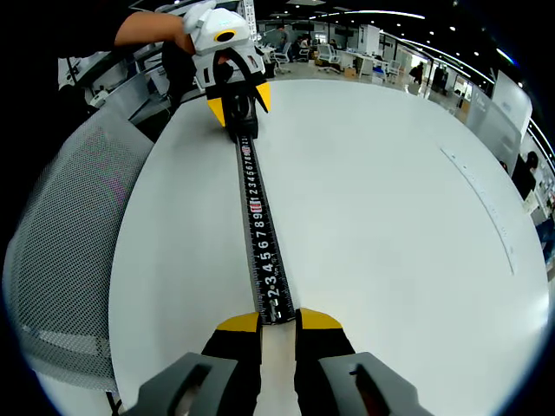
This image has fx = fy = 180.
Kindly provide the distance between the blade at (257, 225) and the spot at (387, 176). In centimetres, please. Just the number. 16.3
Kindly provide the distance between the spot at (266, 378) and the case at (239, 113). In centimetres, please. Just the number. 30.0
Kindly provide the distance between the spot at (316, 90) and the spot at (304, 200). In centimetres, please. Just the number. 34.7
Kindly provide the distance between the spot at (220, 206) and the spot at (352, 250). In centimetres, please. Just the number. 13.2
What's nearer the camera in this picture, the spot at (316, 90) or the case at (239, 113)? case at (239, 113)
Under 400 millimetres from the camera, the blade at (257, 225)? Yes
